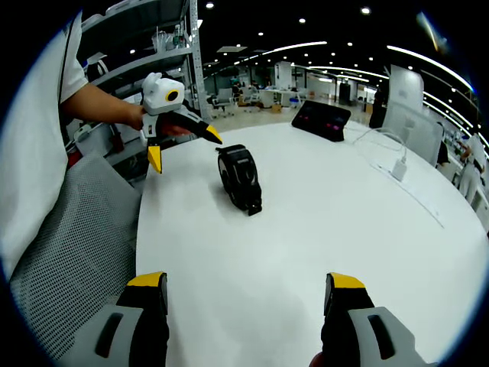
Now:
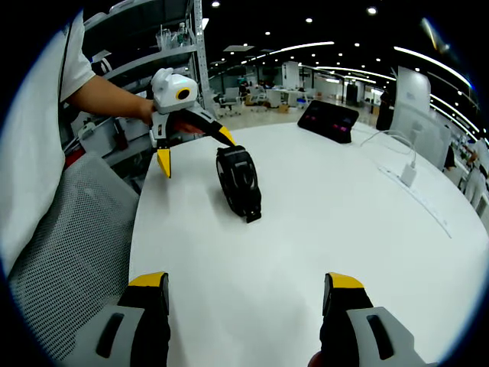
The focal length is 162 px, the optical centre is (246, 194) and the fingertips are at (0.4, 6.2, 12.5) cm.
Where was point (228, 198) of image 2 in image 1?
[231, 193]
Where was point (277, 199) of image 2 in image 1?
[276, 194]
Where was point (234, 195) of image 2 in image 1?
[236, 190]
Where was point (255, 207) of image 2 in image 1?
[256, 201]
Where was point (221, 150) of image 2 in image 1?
[222, 149]
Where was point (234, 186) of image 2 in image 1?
[236, 182]
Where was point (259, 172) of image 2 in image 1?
[257, 169]
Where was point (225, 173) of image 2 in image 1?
[228, 170]
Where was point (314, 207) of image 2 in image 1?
[311, 201]
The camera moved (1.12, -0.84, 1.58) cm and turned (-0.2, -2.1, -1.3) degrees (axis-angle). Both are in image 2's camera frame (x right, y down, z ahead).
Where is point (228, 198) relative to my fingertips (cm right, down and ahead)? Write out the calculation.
Same point in image 1: (231, 193)
Lens distortion: small
With the camera's turn undone = (231, 193) rotated by (0.2, 2.1, 1.3) degrees = (237, 192)
Parallax in x = 237 - 228 = 9 px, too small to triangulate
Depth by eye ≈ 24.7 cm
Right of the camera = (x - centre x) · depth / focal length = (228 - 246) · 24.7 / 162 = -2.7 cm
Down from the camera = (y - centre y) · depth / focal length = (198 - 194) · 24.7 / 162 = 0.6 cm
From the fingertips = (right, down, depth) - fingertips = (-2.7, 0.6, 24.7) - (0.4, 6.2, 12.5) = (-3.1, -5.6, 12.2) cm
Is that point where the fingertips would close? no
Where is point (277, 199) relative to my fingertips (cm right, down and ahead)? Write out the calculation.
Same point in image 1: (276, 194)
Lens distortion: small
With the camera's turn undone = (276, 194) rotated by (0.2, 2.1, 1.3) degrees = (282, 194)
Parallax in x = 282 - 277 = 5 px, too small to triangulate
Depth by eye ≈ 26.4 cm
Right of the camera = (x - centre x) · depth / focal length = (277 - 246) · 26.4 / 162 = 5.1 cm
Down from the camera = (y - centre y) · depth / focal length = (199 - 194) · 26.4 / 162 = 0.8 cm
From the fingertips = (right, down, depth) - fingertips = (5.1, 0.8, 26.4) - (0.4, 6.2, 12.5) = (4.7, -5.4, 13.9) cm
Is that point where the fingertips would close? no
